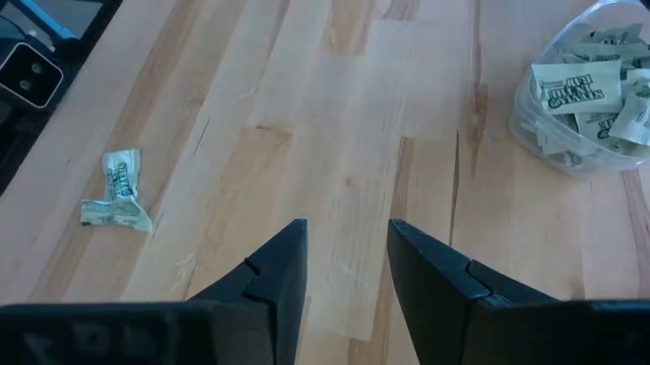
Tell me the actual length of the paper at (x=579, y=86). 48 millimetres.
